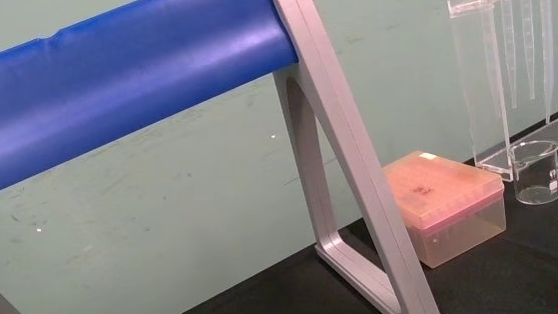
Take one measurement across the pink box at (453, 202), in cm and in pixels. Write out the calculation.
Real size ≈ 8.5 cm
Edge pixels: (433, 154), (472, 247)
Size in pixels = √((472 − 433)² + (247 − 154)²) = 101 px
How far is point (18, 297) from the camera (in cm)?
64.0
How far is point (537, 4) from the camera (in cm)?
27.8
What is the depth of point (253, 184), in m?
0.678
